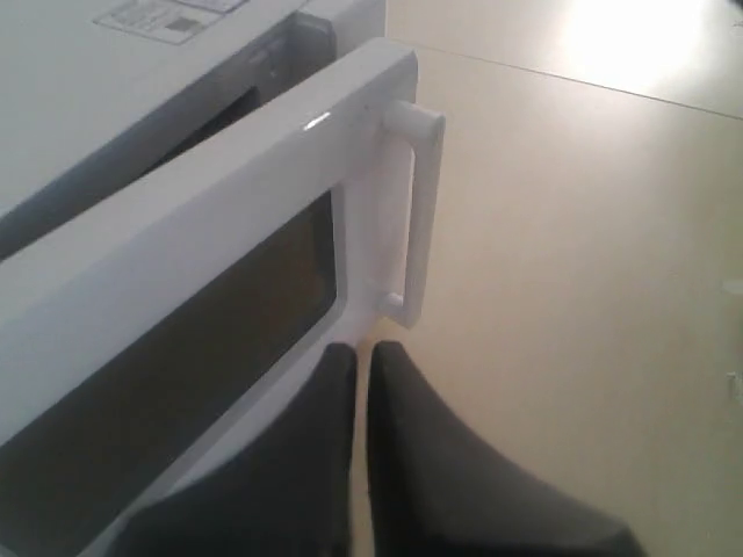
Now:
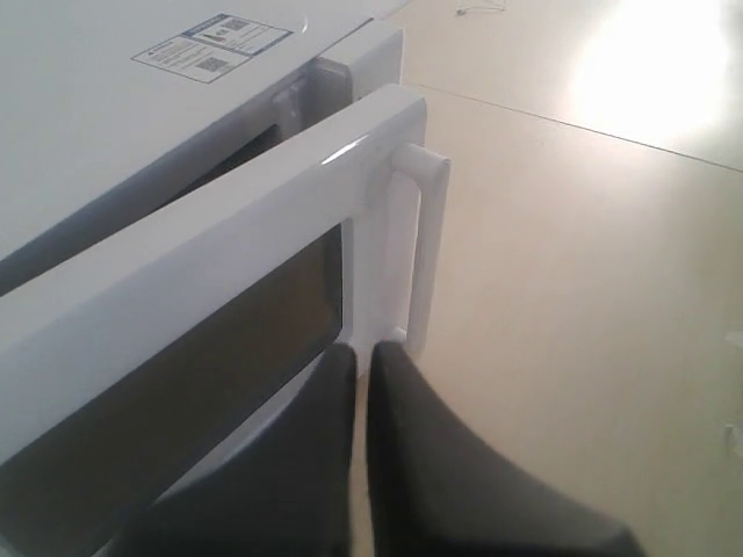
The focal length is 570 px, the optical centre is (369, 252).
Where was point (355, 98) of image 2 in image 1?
[339, 54]
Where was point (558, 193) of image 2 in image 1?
[550, 148]
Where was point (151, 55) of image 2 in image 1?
[114, 17]
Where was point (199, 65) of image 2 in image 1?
[167, 26]
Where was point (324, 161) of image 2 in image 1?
[308, 125]
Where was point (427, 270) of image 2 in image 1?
[422, 235]
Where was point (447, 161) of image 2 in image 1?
[441, 119]
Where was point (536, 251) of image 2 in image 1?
[530, 209]
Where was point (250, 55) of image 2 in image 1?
[223, 12]
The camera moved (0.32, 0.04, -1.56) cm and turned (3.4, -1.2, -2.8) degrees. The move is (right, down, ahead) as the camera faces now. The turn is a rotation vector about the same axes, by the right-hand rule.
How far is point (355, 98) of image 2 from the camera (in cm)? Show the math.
In image 1: (339, 54)
Lens distortion: small
Without the rotation = (339, 54) rotated by (-3.4, 1.2, 2.8) degrees = (360, 90)
Parallax in y = 90 - 98 = -8 px, too small to triangulate
Estimated depth ~ 37.9 cm
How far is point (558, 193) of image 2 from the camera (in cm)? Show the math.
In image 1: (550, 148)
Lens distortion: small
Without the rotation = (550, 148) rotated by (-3.4, 1.2, 2.8) degrees = (566, 191)
Parallax in x = 566 - 558 = 8 px, too small to triangulate
Estimated depth ~ 68.6 cm
